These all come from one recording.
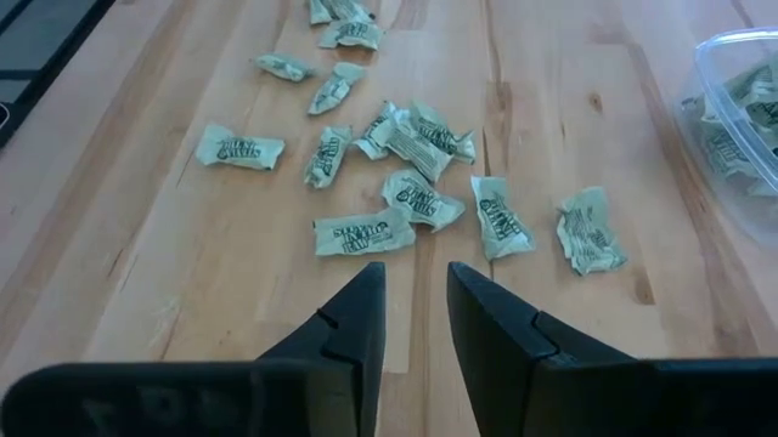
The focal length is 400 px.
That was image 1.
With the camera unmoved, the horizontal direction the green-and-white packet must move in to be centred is left.
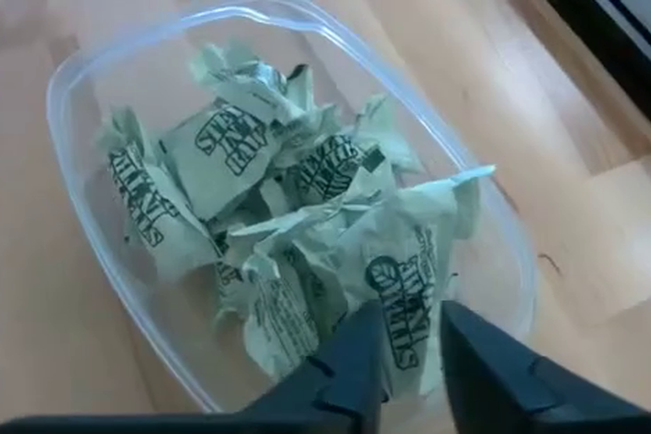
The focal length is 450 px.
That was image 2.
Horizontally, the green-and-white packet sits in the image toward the left.
